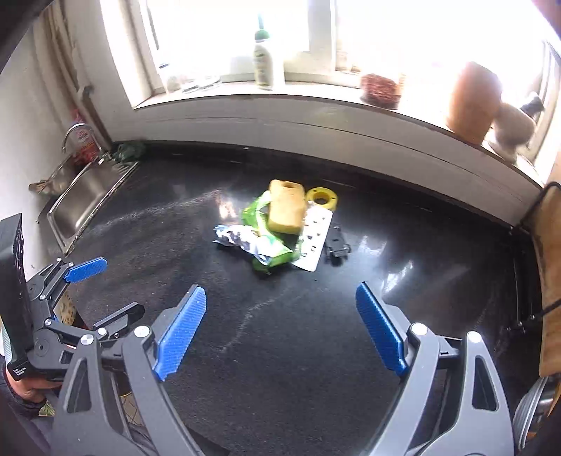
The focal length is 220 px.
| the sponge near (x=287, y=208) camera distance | 35 cm |
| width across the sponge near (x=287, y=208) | 6 cm |
